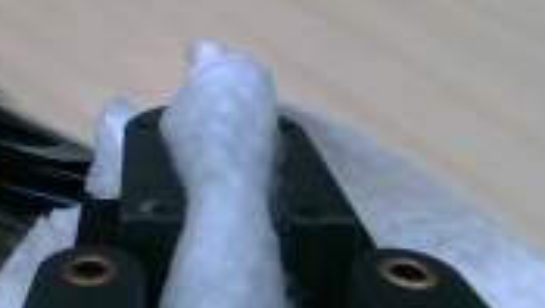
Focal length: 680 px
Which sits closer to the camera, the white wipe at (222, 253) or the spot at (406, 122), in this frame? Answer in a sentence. From the camera's viewpoint, the closer of the white wipe at (222, 253) and the spot at (406, 122) is the white wipe at (222, 253).
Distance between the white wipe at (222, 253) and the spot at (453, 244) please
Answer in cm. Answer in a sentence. Taking depth into account, the white wipe at (222, 253) and the spot at (453, 244) are 3.2 centimeters apart.
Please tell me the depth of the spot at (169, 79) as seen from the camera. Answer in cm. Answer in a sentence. The distance between the lens and the spot at (169, 79) is 23.0 centimeters.
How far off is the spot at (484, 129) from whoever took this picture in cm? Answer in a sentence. The distance from the camera to the spot at (484, 129) comes out to 23.8 centimeters.
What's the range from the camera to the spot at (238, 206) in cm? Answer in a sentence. The estimated depth of the spot at (238, 206) from the camera is 8.3 centimeters.
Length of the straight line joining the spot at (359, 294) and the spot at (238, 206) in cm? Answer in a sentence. distance from the spot at (359, 294) to the spot at (238, 206) is roughly 2.0 centimeters
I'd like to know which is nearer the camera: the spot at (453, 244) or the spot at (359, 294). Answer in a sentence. Measured from the camera, the closer of the spot at (453, 244) and the spot at (359, 294) is the spot at (359, 294).
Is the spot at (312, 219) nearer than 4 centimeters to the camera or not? No
